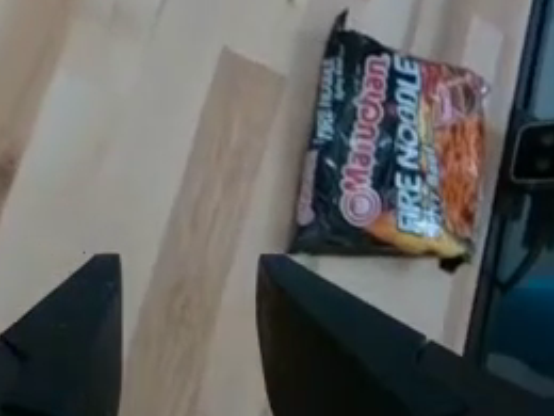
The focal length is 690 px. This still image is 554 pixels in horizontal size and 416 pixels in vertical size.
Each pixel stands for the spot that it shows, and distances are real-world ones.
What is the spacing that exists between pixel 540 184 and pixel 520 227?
35mm

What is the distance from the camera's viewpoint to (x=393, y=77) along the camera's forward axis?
1.401 ft

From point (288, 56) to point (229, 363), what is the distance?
0.613 feet

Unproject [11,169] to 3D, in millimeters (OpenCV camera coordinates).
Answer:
(-133, -19, 329)

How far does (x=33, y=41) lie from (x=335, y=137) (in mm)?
183

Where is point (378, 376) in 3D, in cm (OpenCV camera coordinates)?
(0.9, 1.6, 7.1)

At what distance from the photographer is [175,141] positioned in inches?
15.11

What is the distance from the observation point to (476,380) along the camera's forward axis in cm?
7.3

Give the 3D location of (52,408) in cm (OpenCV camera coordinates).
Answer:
(-2.0, 1.8, 5.9)

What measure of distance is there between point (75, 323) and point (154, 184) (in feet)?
0.990

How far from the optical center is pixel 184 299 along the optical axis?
38.2 cm

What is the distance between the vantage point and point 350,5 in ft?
1.516

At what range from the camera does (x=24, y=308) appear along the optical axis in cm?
33.0

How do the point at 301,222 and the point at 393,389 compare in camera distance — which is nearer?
the point at 393,389

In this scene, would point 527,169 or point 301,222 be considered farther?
point 527,169

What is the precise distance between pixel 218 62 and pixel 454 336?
0.243 meters

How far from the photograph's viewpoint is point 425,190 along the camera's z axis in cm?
43.9

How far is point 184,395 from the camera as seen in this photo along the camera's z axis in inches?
14.93

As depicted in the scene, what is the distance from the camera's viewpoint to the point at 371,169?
0.423m

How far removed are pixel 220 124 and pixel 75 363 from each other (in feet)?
1.115

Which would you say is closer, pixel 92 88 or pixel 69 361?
pixel 69 361

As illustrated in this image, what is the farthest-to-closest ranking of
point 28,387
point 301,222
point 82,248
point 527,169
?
point 527,169, point 301,222, point 82,248, point 28,387

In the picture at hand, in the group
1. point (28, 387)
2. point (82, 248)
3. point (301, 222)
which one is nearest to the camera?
point (28, 387)
